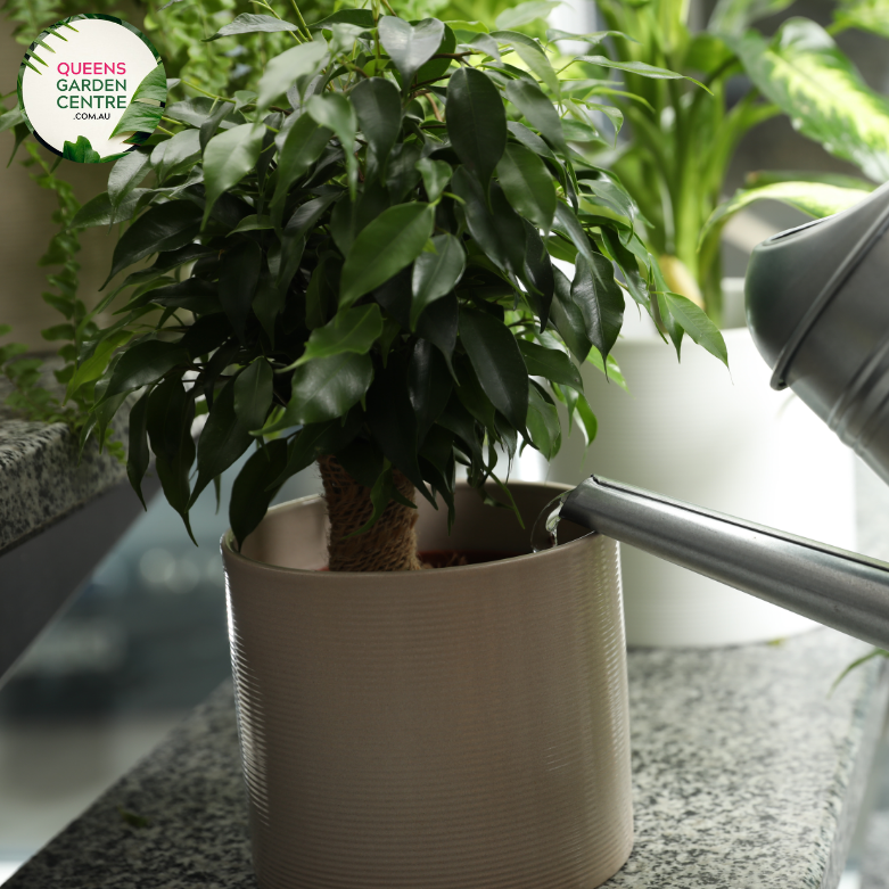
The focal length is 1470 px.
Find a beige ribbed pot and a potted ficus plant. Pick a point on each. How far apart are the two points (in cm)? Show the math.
Beige ribbed pot: pixel (430, 708), depth ≈ 53.0 cm
Potted ficus plant: pixel (389, 387), depth ≈ 51.2 cm
Gap in the image plane ≈ 11.6 cm
Depth gap = 53.0 - 51.2 = 1.8 cm
Straight-line distance = √(gap in the image plane² + depth gap²) = √(11.6² + 1.8²) = 11.7 cm
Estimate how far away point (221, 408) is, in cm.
52.7
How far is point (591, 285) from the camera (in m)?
0.525
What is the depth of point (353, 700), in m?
0.531
